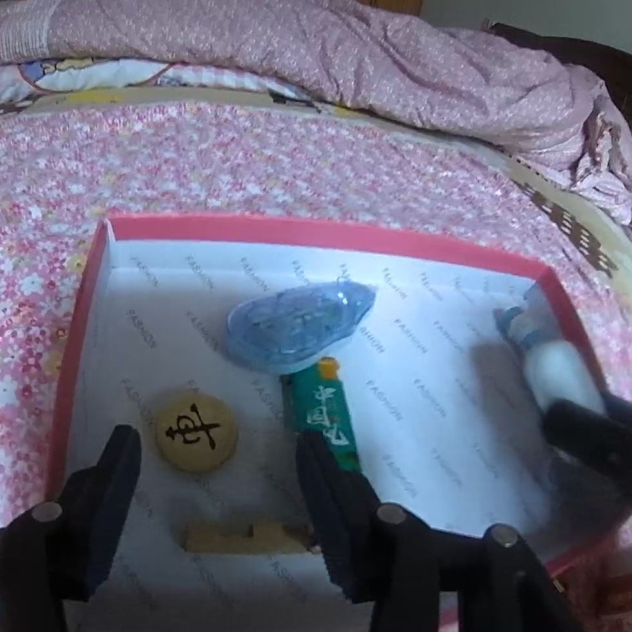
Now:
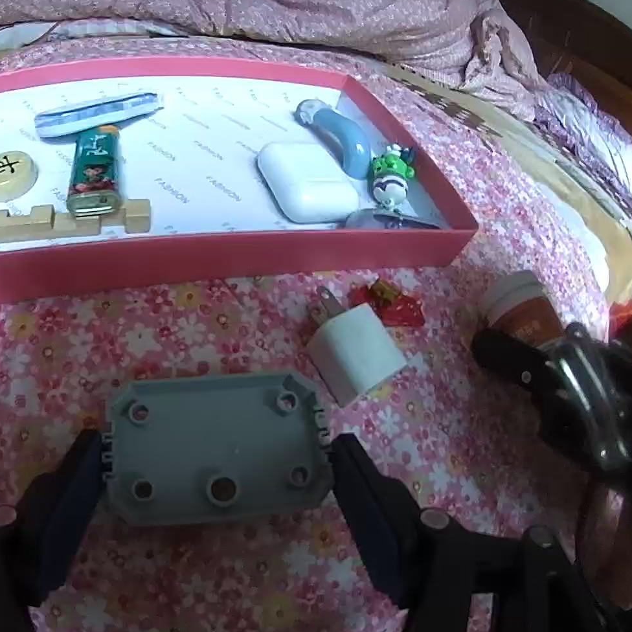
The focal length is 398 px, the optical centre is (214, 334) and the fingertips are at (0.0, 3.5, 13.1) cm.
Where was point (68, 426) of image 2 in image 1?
out of view
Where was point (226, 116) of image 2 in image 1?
[438, 326]
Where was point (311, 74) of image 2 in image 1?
[512, 262]
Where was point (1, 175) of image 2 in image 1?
[195, 449]
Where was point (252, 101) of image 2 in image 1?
[455, 291]
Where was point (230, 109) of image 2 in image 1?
[439, 310]
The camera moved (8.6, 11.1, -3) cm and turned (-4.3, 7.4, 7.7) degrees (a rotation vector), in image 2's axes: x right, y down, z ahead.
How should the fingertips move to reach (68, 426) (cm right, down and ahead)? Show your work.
Match in image 1: out of view, so can't triangulate
Depth: about 12.6 cm
Right of the camera: about -4.9 cm
Down from the camera: about 3.1 cm
From the fingertips = (right, down, depth) - fingertips = (-4.9, 3.1, 12.6) - (0.0, 3.5, 13.1) = (-4.9, -0.4, -0.5) cm
Between the fingers? maybe
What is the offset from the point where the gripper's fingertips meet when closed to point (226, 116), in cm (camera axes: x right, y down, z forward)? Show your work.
Match in image 1: (438, 326)
Lens distortion: too large to triangulate
Depth: about 23.5 cm
Right of the camera: about 0.8 cm
Down from the camera: about -14.4 cm
From the fingertips = (right, down, depth) - fingertips = (0.8, -14.4, 23.5) - (0.0, 3.5, 13.1) = (0.8, -17.9, 10.4) cm
Between the fingers? no
